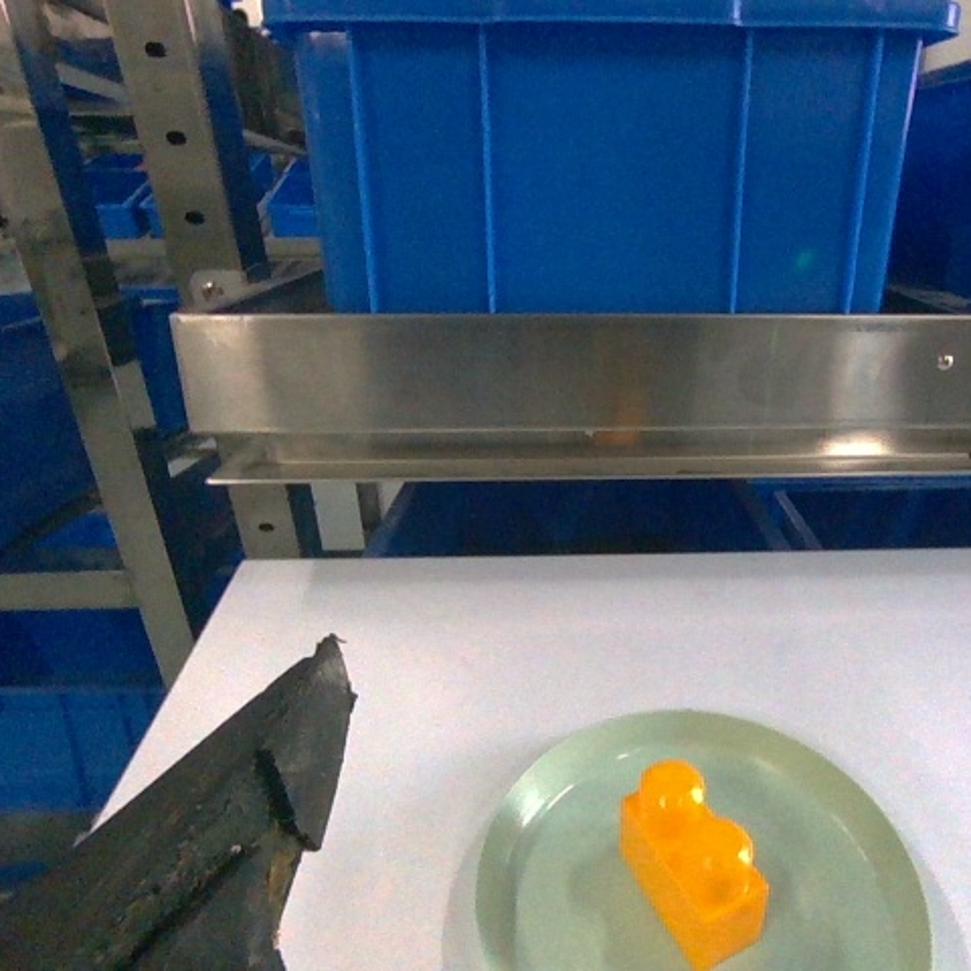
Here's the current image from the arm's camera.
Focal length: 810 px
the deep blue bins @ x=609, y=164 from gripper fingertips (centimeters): 38.2
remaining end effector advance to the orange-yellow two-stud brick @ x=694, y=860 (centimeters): 11.7
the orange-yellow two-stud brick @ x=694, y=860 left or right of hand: right
